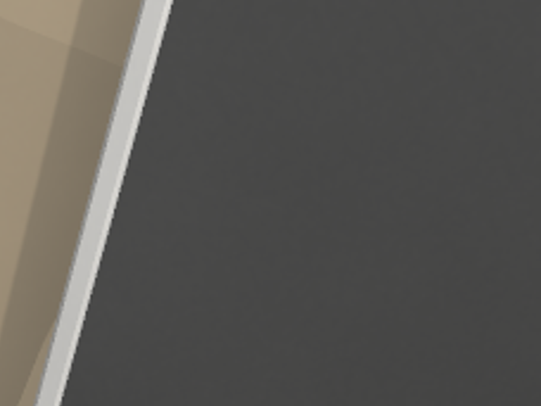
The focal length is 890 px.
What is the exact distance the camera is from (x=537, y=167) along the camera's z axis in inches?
3.22

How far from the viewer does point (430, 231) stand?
3.24 inches

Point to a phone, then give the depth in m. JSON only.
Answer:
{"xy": [406, 219], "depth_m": 0.082}

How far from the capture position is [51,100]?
3.17 inches

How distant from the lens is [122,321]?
8.1 centimetres

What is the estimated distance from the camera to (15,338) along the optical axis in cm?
8.9

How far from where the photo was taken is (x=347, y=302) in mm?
84

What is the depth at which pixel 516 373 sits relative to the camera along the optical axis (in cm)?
8.9
